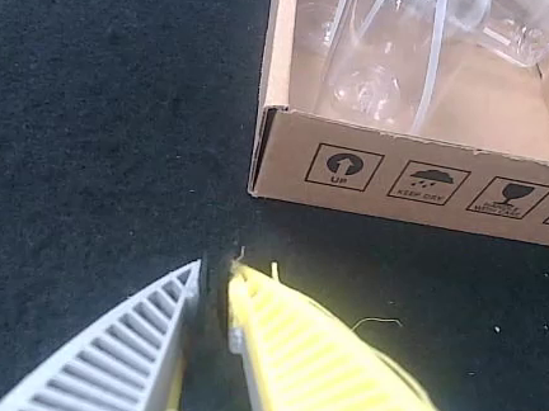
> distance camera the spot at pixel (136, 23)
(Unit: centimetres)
It's 26.5 cm away.
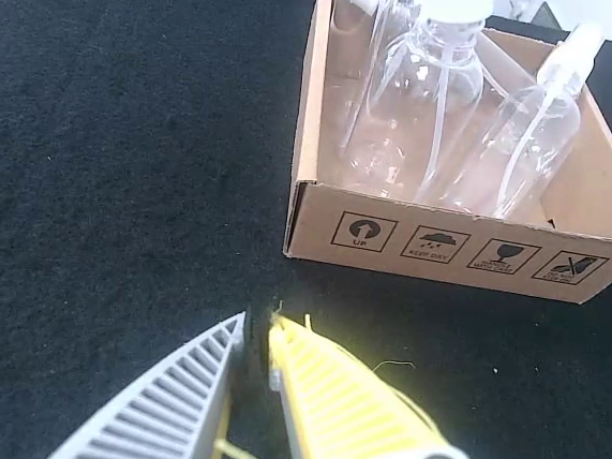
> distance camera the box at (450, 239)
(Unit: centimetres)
It's 20.7 cm away.
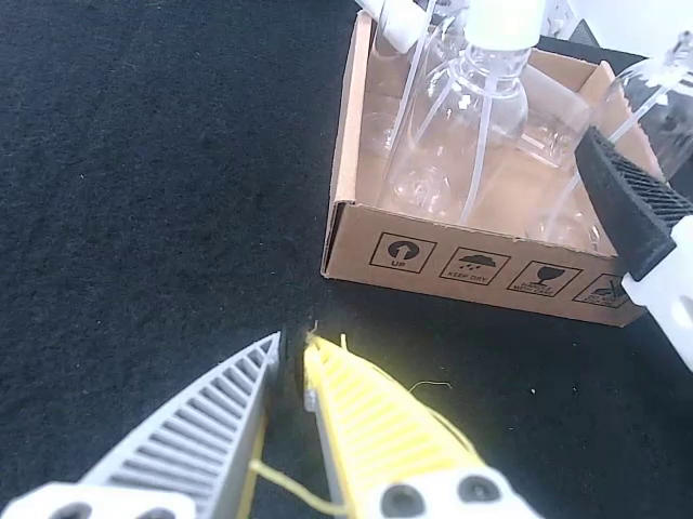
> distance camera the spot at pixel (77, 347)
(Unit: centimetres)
It's 19.1 cm away.
